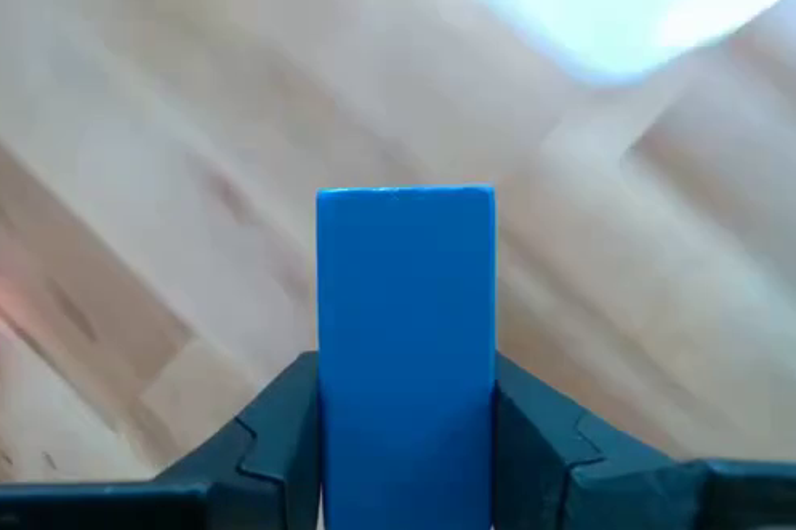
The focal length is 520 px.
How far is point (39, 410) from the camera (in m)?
0.177
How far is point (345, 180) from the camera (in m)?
0.174
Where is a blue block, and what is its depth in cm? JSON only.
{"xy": [404, 236], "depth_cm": 8.6}
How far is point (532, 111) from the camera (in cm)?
17.1
